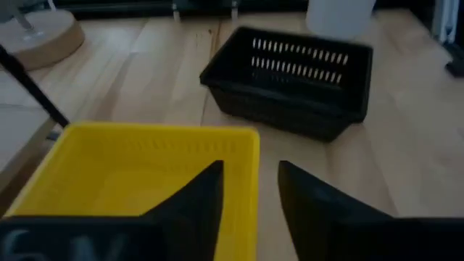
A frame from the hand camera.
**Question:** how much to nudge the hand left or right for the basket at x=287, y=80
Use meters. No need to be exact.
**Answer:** Right 0.06 meters.

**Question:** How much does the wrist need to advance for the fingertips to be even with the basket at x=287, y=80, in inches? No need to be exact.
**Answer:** 8 inches.

